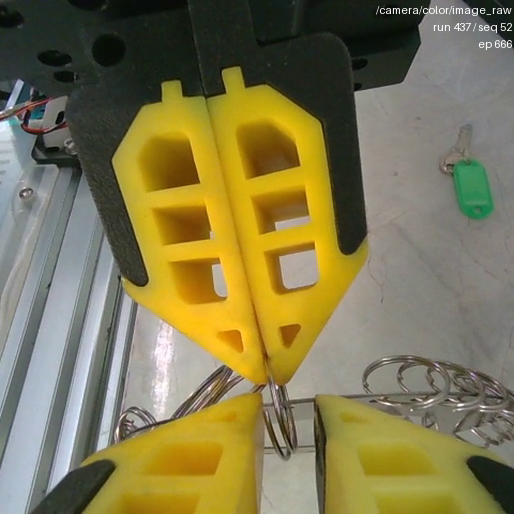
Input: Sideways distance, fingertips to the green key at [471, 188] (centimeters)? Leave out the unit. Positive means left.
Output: -12.7
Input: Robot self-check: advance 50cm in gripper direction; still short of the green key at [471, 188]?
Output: no
